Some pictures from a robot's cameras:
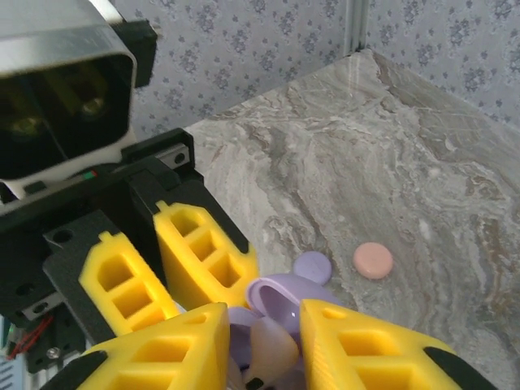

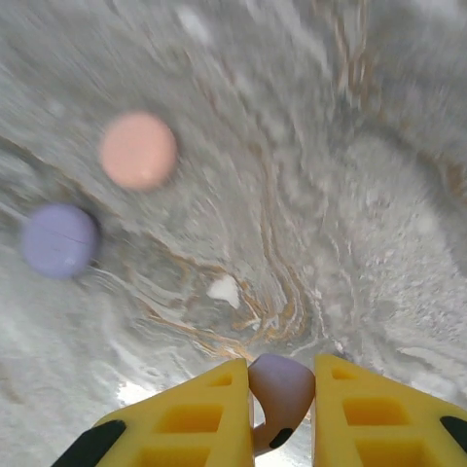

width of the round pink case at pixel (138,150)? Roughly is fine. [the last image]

Approximately 51 mm

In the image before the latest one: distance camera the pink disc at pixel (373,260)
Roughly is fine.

Approximately 404 mm

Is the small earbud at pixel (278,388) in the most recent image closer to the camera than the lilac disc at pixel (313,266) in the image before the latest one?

Yes

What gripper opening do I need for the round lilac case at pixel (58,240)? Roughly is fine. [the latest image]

Approximately 49 mm

